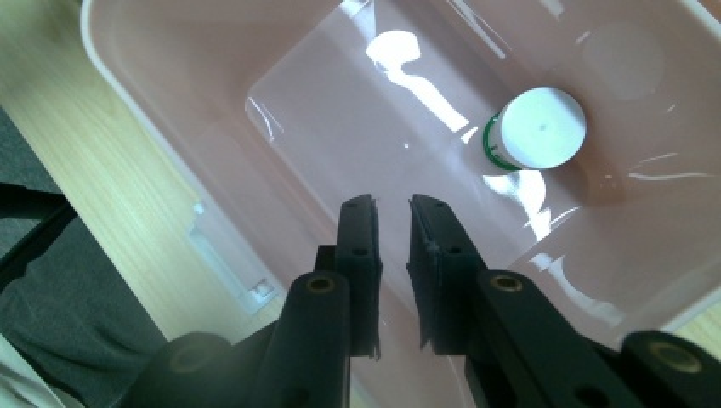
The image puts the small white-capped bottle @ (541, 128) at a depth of 180 mm.
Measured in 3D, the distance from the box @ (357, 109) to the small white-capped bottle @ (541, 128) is 115 mm.
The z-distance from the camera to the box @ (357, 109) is 247 mm.
